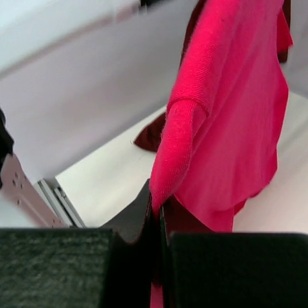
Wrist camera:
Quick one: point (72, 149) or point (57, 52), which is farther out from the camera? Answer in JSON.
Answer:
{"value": "point (72, 149)"}
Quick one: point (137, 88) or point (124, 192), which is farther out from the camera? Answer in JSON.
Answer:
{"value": "point (137, 88)"}
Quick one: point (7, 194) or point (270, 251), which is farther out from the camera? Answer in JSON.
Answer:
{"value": "point (7, 194)"}
